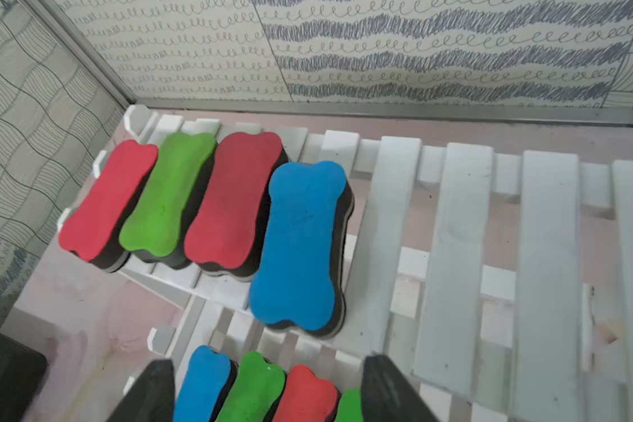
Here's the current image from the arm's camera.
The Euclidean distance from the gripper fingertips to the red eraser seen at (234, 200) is 9.9cm.
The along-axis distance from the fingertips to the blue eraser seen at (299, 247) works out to 6.7cm.
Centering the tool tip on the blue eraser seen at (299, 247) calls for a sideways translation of 1.4cm to the right.
